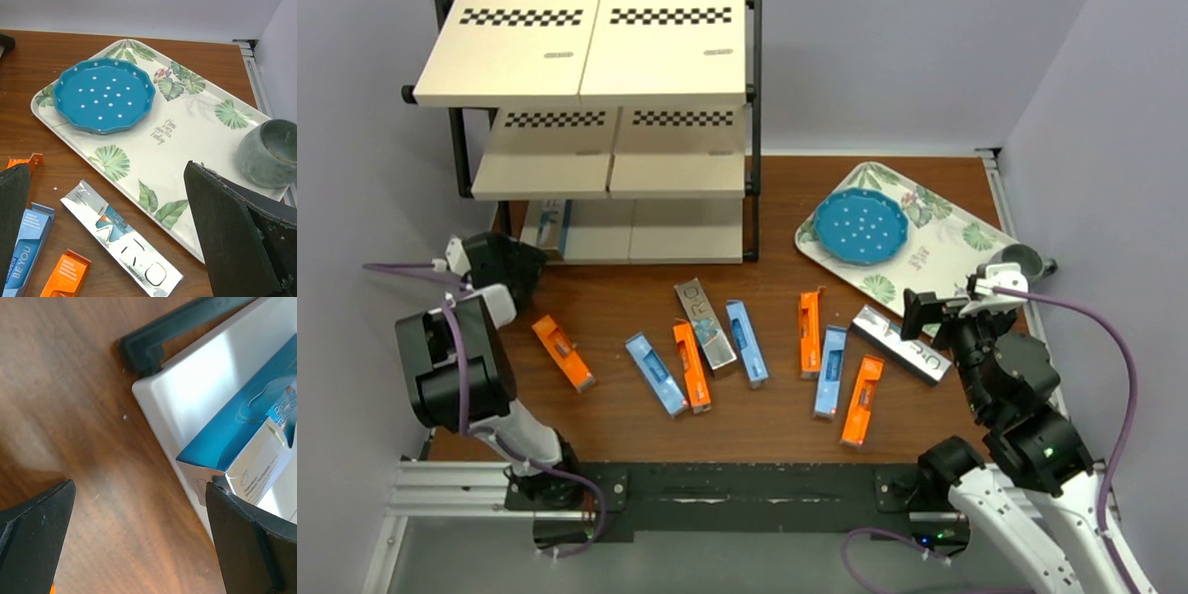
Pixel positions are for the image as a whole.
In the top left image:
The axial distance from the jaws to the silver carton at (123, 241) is thirty-nine millimetres.
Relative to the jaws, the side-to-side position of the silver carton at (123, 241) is twenty-one millimetres right.
